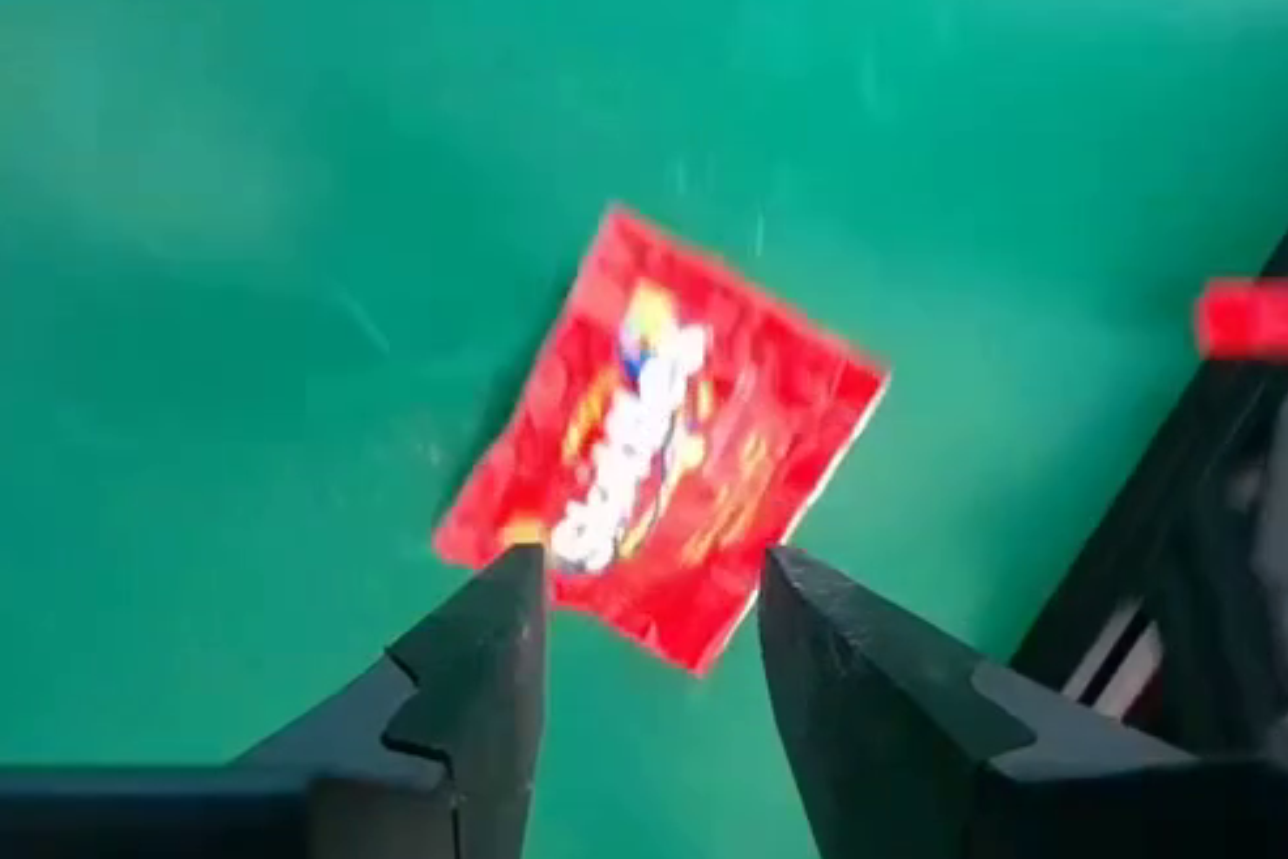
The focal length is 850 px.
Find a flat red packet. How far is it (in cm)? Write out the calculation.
Location: (657, 473)
Opposite edges: (579, 609), (754, 286)
Apparent span = √((754 − 579)² + (609 − 286)²) = 367 px
Physical span ≈ 8.4 cm
Distance = focal length × physical span ÷ apparent span = 850 × 8.4 ÷ 367 = 19.5 cm
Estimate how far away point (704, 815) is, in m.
0.227
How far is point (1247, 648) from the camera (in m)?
0.193
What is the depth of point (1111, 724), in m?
0.063
